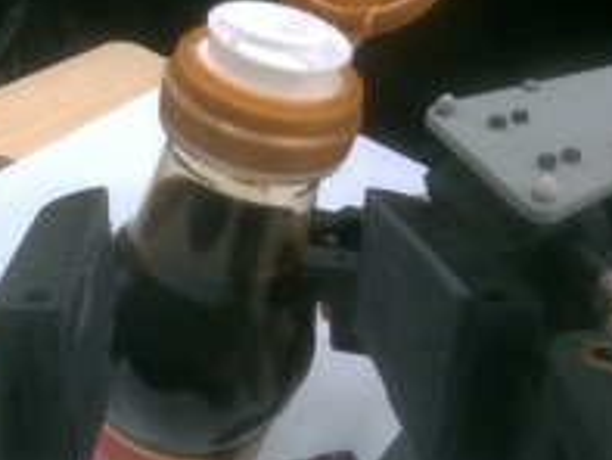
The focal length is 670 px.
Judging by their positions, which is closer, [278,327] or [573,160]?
[278,327]

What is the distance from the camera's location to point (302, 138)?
0.412 feet

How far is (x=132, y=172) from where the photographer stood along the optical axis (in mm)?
460

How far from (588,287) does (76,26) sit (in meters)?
1.367

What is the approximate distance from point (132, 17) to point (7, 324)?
1.262 meters

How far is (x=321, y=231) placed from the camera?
25.2 centimetres

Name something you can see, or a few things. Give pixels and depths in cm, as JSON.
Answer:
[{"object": "white spout", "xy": [281, 48], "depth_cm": 12.3}]

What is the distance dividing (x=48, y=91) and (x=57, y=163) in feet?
0.421

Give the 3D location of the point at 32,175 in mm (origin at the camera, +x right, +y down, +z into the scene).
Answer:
(-182, -36, 425)

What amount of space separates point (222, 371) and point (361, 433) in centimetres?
21.8

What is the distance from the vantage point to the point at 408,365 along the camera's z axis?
9.1 centimetres

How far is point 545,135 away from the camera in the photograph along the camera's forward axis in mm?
196

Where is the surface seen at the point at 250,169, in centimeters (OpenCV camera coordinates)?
(-1.1, -1.1, 12.7)

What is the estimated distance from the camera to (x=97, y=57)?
60.2 centimetres

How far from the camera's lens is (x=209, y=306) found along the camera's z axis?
156mm

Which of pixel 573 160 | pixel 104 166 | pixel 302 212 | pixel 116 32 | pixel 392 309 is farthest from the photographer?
pixel 116 32

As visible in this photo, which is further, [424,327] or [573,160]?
[573,160]

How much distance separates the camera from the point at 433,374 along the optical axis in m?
0.084
